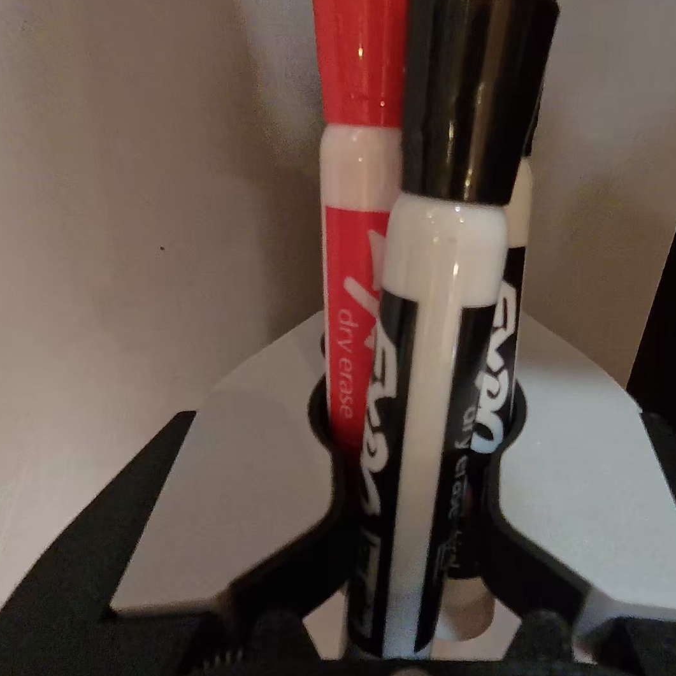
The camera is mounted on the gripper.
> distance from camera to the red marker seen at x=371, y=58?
6.9cm
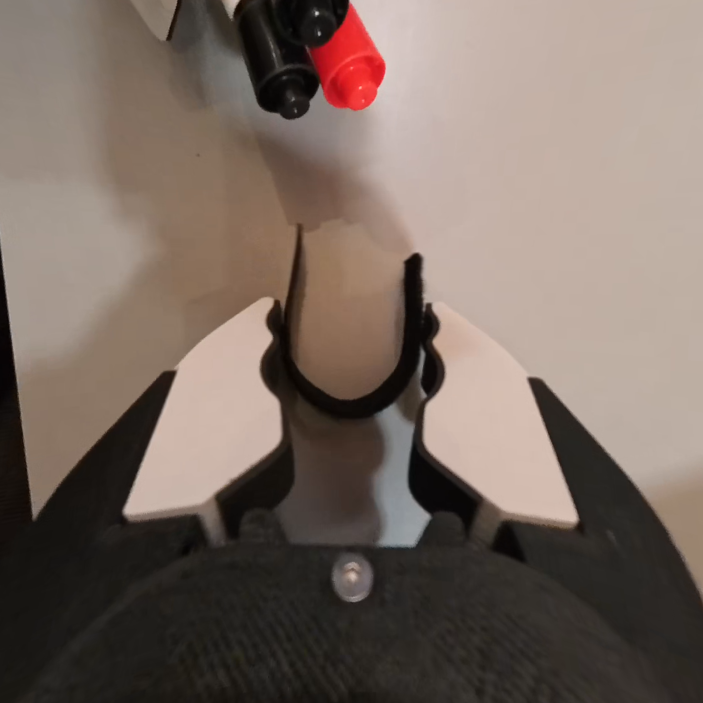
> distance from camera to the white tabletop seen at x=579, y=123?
15.8cm
